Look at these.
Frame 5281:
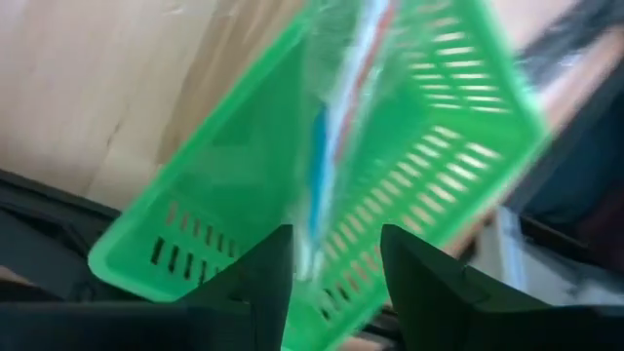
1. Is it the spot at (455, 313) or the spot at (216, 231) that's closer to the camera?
The spot at (455, 313)
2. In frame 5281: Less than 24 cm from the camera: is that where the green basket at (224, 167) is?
Yes
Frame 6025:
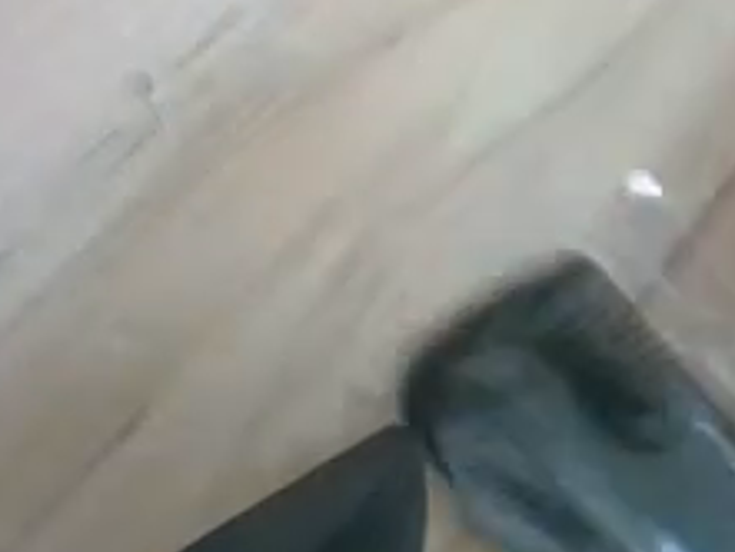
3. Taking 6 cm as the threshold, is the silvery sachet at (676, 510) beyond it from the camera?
Yes
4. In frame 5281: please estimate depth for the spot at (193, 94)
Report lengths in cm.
About 14.1 cm
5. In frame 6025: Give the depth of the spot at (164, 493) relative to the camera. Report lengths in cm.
About 11.0 cm
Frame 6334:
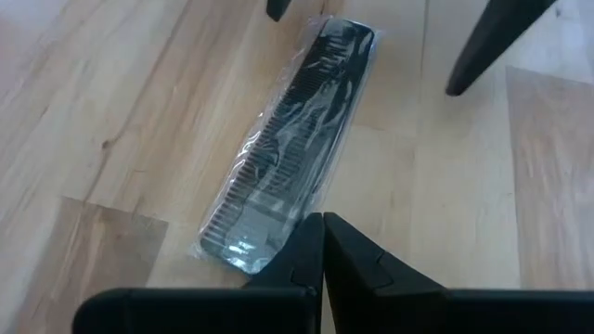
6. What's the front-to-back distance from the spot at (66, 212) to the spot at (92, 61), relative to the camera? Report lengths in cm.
About 2.6 cm
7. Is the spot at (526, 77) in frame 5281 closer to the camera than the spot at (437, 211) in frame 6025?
No
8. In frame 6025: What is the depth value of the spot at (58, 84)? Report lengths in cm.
About 11.2 cm
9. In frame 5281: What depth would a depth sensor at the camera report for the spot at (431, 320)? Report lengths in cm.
About 7.0 cm
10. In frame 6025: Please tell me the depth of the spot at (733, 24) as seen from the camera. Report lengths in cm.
About 13.8 cm
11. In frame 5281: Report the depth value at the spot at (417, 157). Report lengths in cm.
About 17.0 cm
